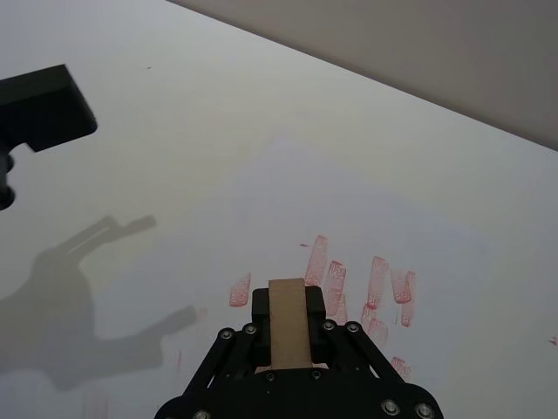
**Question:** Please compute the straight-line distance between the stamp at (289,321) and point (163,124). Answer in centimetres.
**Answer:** 25.8cm.

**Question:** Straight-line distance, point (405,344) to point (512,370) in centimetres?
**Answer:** 6.9cm.

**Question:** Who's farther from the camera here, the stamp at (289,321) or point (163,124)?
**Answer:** Point (163,124).

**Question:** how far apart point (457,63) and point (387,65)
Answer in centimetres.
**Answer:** 7.4cm.

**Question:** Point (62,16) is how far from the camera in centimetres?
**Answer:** 45.0cm.

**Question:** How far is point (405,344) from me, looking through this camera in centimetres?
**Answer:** 22.6cm.

